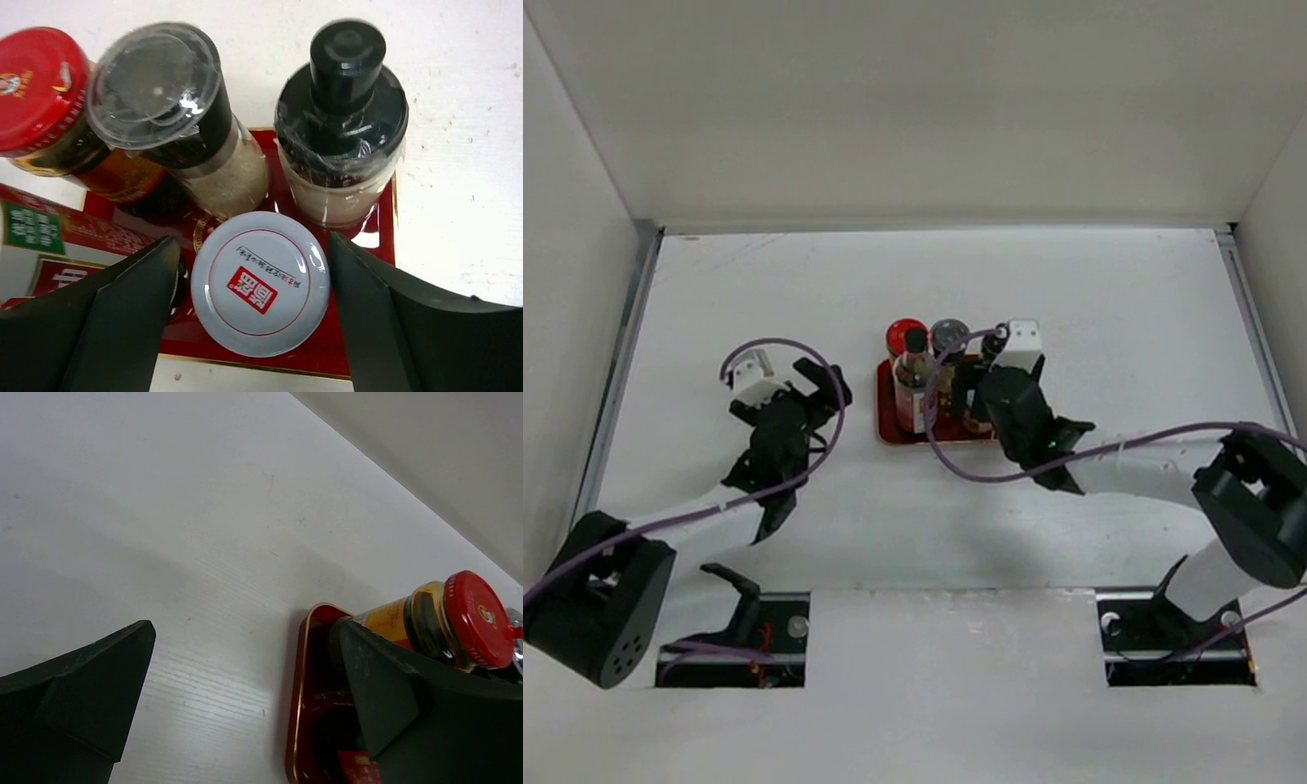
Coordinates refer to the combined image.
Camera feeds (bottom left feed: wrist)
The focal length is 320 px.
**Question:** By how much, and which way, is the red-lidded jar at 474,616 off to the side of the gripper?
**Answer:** 13.8 cm to the right

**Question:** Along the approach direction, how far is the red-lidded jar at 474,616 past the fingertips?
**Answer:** Around 2.9 cm

